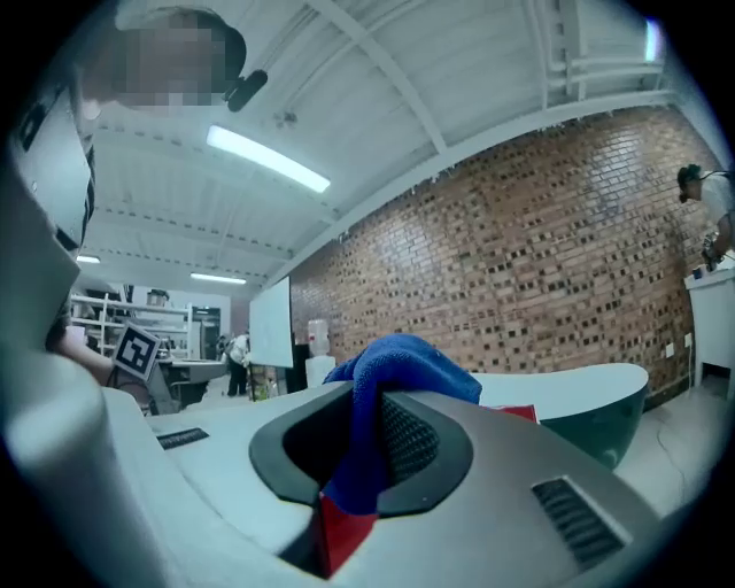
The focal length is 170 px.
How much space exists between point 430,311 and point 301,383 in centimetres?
206.1

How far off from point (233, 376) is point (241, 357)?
0.484m

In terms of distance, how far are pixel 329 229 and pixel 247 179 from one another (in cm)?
142.7

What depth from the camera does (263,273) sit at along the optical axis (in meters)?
4.471

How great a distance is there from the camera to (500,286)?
1158 mm

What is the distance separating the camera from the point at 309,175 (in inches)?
59.52

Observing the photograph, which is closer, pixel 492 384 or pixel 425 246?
pixel 492 384

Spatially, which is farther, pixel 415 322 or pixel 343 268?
pixel 343 268

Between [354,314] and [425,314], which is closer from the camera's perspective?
[425,314]

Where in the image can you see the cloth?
[395, 369]

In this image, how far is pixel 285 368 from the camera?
1.596 metres

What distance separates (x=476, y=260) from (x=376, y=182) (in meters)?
1.754

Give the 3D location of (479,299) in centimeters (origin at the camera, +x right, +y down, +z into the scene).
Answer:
(92.3, 4.0, 125.4)

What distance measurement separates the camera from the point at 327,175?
1986 mm

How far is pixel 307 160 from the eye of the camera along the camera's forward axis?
1715mm

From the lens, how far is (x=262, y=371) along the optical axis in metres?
3.287

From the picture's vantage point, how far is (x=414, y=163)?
76.05 inches

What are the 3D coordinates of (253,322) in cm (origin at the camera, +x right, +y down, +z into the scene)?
(-162.9, 40.8, 226.1)
